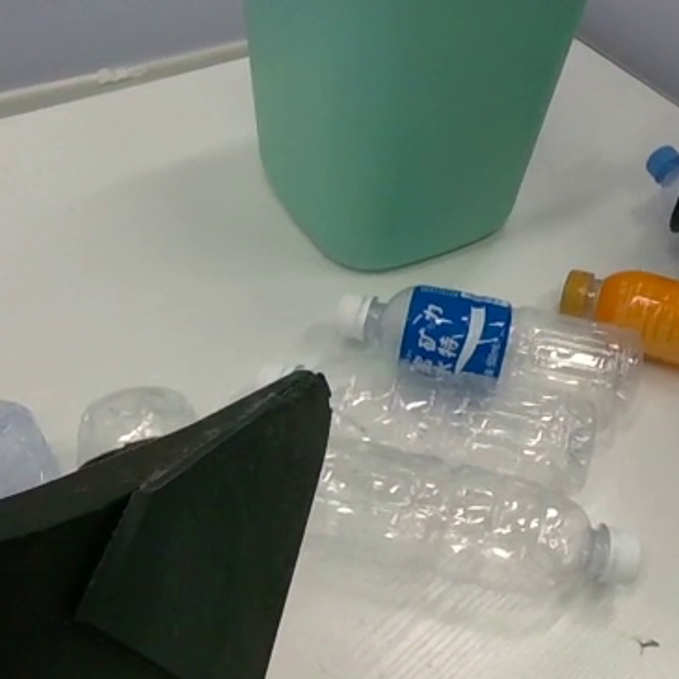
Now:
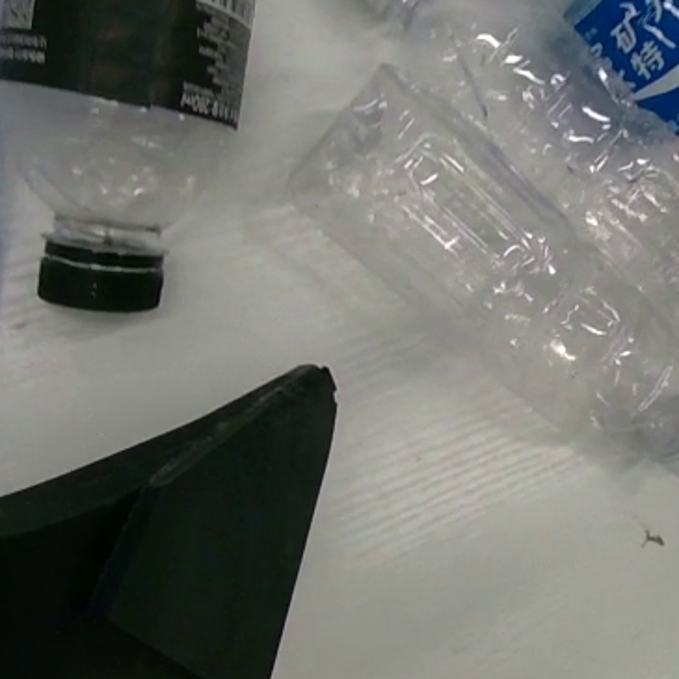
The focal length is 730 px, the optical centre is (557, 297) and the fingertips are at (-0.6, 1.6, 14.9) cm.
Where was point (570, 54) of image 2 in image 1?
[403, 370]
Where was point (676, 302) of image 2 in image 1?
[538, 469]
